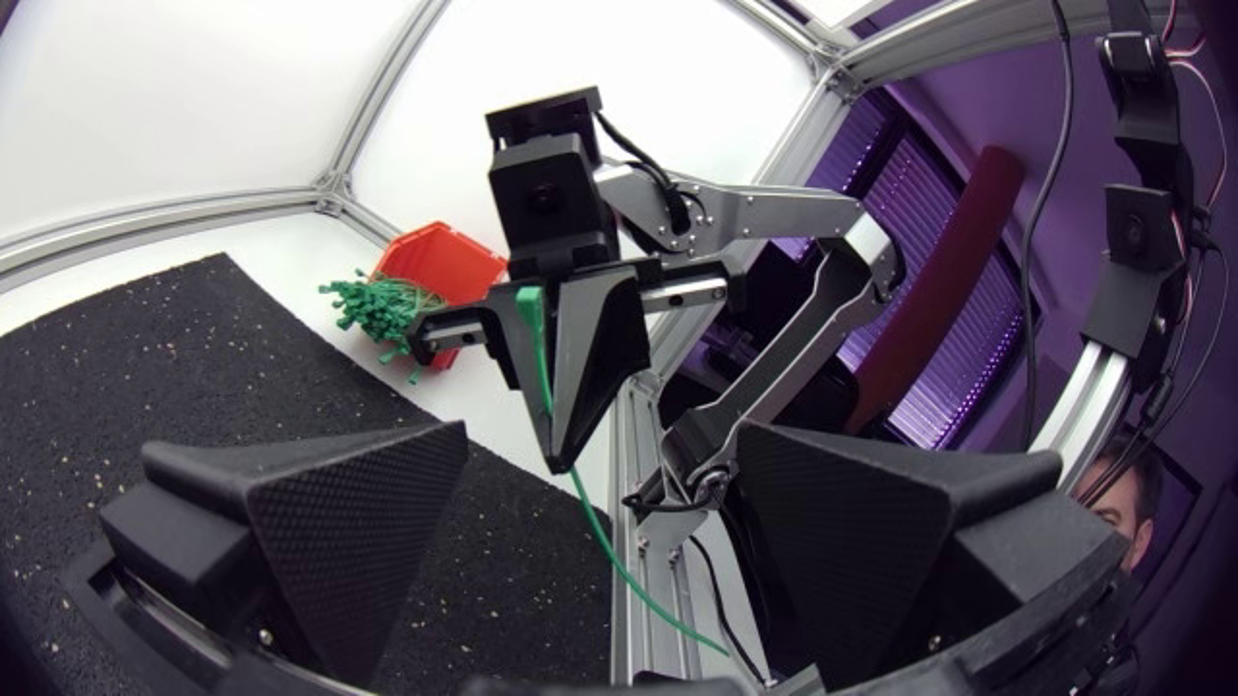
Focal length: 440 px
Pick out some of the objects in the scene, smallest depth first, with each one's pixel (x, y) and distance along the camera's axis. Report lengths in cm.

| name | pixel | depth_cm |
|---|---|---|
| red plastic bin | [438, 258] | 67.0 |
| window blind | [898, 174] | 218.7 |

